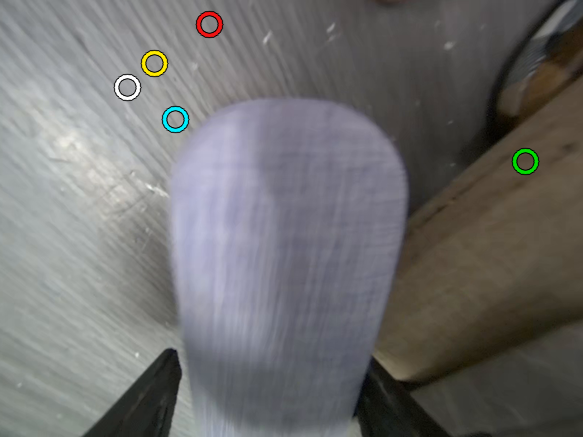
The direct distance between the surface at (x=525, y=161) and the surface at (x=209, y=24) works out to 9.5 centimetres.
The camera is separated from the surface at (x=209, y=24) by 7.0 centimetres.
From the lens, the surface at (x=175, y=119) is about 7.5 centimetres away.
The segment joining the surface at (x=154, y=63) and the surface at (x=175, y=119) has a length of 1.5 centimetres.
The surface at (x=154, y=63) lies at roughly 6.9 centimetres from the camera.
